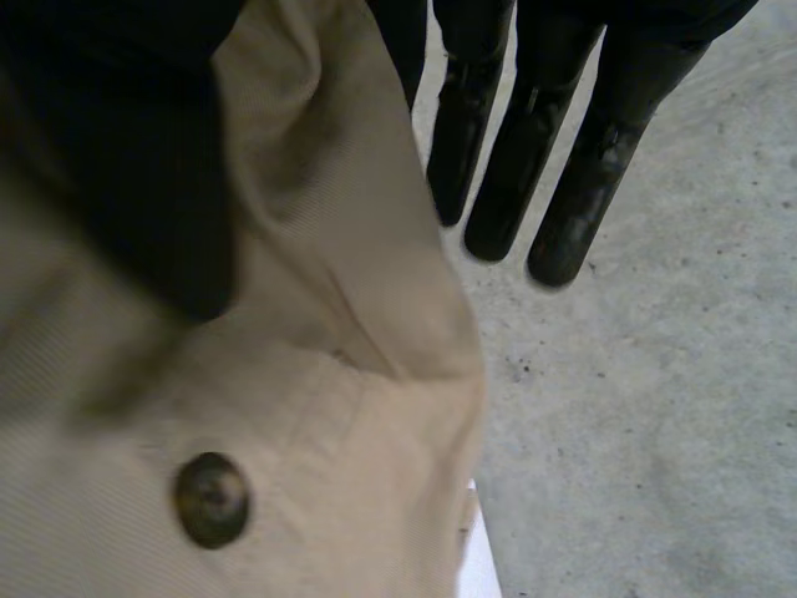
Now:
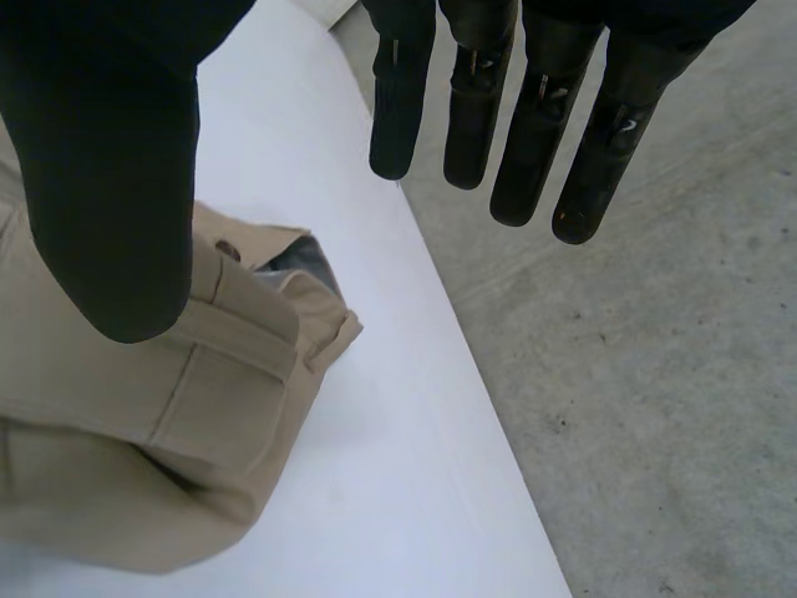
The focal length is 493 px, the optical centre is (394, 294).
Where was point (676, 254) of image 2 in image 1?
[698, 172]
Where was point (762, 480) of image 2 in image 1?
[784, 456]
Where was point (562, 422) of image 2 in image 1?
[525, 368]
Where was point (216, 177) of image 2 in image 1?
out of view
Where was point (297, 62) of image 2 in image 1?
out of view
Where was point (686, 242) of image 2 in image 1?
[712, 159]
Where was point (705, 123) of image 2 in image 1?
[751, 30]
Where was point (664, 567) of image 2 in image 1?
[634, 568]
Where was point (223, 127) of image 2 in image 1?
out of view
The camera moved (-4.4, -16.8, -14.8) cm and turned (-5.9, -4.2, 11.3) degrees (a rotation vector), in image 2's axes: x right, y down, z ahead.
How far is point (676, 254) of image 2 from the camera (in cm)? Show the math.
Match in image 1: (698, 172)
Lens distortion: small
Without the rotation = (698, 172) rotated by (5.9, 4.2, -11.3) degrees = (725, 42)
Parallax in y = 42 - 254 = -212 px
Pixels from centre = 42 - 294 = -252 px
Depth = (focal length * move down - pixels from centre * move ahead) / parallax = (493 * (-16.8) - (-252) * (-14.8)) / (-212) = (-8282.4 - 3729.6) / (-212) = -12012 / (-212) = 56.7 cm
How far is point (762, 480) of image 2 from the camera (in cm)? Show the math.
Match in image 1: (784, 456)
Lens distortion: small
Without the rotation = (784, 456) rotated by (5.9, 4.2, -11.3) degrees = (858, 325)
Parallax in y = 325 - 480 = -155 px
Pixels from centre = 325 - 294 = 31 px
Depth = (focal length * move down - pixels from centre * move ahead) / parallax = (493 * (-16.8) - 31 * (-14.8)) / (-155) = (-8282.4 - (-458.8)) / (-155) = -7823.6 / (-155) = 50.5 cm
